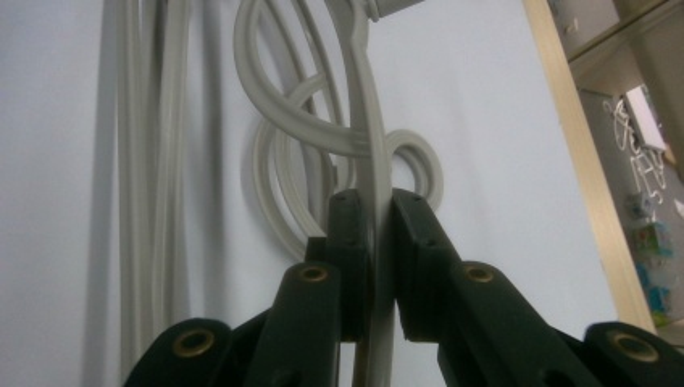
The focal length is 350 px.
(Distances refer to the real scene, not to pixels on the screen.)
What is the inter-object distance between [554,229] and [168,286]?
0.316 m

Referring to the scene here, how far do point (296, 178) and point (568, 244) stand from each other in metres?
0.266

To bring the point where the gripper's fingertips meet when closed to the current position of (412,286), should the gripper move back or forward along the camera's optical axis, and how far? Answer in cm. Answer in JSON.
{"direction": "back", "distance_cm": 3.6}

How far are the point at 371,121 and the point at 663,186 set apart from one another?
2459 millimetres

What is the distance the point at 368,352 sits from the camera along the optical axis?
0.275 feet

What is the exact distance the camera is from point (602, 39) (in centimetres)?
146.2

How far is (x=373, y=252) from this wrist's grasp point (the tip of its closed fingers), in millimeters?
24

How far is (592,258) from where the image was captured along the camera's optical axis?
332 mm

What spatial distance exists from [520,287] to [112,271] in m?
0.279

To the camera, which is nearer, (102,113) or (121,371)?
(121,371)

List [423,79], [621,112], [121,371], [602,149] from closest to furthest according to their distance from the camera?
[121,371], [423,79], [602,149], [621,112]

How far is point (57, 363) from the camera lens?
0.148 meters

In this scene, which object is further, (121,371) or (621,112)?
(621,112)

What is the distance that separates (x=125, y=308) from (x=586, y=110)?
2.130m

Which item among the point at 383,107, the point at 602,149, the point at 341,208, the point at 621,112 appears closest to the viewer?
the point at 341,208

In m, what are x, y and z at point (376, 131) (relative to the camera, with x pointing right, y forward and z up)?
(0.010, 0.095, 0.017)

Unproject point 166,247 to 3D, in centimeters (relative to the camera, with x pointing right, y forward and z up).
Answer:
(-8.9, 17.8, -2.8)

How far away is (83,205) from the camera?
0.168 m

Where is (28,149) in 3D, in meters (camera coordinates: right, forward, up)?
(-0.148, 0.165, 0.021)

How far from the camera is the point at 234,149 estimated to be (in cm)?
21.0

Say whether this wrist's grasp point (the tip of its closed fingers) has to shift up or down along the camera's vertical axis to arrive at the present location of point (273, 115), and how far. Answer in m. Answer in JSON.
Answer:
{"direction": "up", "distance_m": 0.028}

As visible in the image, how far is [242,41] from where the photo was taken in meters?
0.119

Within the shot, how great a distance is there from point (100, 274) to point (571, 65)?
6.328ft

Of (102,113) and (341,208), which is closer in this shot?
(341,208)

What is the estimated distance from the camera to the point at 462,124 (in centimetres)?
30.4

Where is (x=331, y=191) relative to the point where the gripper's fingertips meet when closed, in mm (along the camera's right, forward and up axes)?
(-15, 107, 8)

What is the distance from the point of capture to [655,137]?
189.4 centimetres
